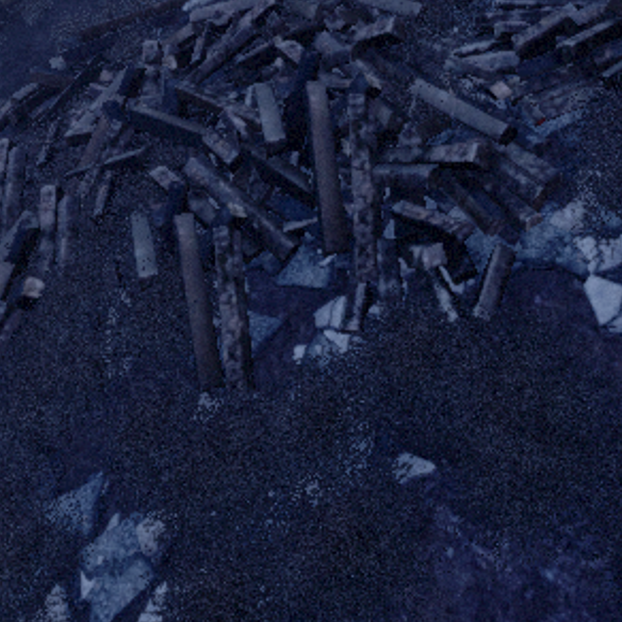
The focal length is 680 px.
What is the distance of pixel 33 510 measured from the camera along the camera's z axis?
601 cm

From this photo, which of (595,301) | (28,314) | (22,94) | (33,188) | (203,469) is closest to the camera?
(595,301)

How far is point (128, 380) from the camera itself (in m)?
6.43

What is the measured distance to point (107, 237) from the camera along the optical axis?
7.74 metres

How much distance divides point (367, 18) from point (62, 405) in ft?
17.3

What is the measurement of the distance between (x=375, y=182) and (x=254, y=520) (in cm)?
294

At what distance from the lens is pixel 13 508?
5.90 metres

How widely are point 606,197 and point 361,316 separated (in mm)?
2017

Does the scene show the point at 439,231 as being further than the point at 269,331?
No

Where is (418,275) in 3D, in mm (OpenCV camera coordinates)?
(851, -313, 5458)

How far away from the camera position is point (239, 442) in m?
5.14

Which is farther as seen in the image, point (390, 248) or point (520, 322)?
point (390, 248)

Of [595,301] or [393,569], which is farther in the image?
[595,301]

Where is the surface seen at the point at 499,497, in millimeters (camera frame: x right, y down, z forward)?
(1063, 1001, 4147)

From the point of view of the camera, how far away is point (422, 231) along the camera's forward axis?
5766 mm

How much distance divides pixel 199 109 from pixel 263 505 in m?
5.28

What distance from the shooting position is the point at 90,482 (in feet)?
20.0

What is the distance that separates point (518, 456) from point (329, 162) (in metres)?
3.20

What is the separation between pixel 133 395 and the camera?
6499mm

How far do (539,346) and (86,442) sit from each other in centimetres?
407

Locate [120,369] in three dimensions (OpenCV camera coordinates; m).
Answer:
(-1.71, 0.47, 6.32)

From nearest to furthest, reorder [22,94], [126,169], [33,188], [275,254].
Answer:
[275,254] < [126,169] < [33,188] < [22,94]

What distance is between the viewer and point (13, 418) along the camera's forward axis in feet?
21.2
